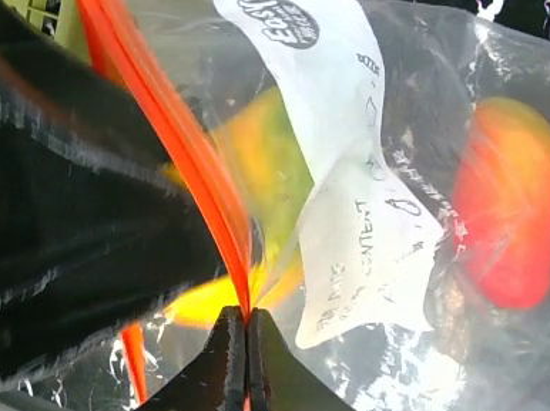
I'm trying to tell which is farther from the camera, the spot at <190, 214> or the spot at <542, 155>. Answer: The spot at <542, 155>.
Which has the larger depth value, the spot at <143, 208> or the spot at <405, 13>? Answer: The spot at <405, 13>.
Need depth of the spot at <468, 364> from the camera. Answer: 334 mm.
